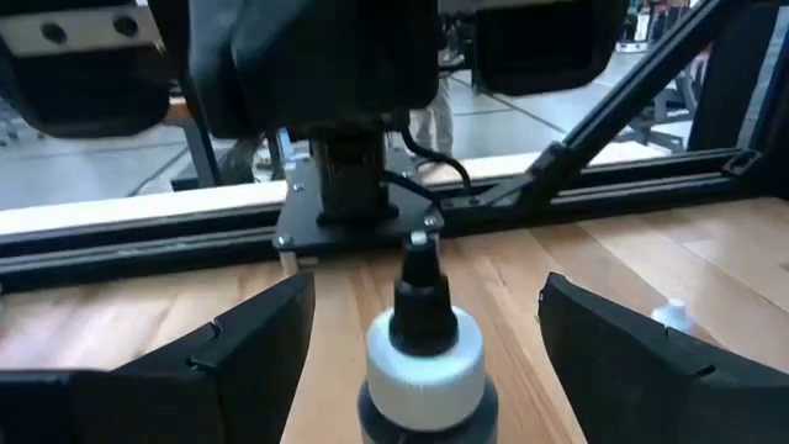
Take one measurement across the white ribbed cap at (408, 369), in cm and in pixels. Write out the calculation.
Physical size ~ 2.5 cm
Opposite edges: (367, 370), (483, 368)
Size in pixels = sqrt((483 - 367)**2 + (370 - 368)**2) = 116 px
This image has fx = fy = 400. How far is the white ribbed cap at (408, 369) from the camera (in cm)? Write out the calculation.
Distance from the camera = focal length * physical size / size in pixels = 400 * 2.5 / 116 = 8.6 cm
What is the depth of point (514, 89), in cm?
13.7
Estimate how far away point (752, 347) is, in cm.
20.0
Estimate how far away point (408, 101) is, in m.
0.11
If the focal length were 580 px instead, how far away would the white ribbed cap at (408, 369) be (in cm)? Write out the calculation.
Distance from the camera = focal length * physical size / size in pixels = 580 * 2.5 / 116 = 12.5 cm
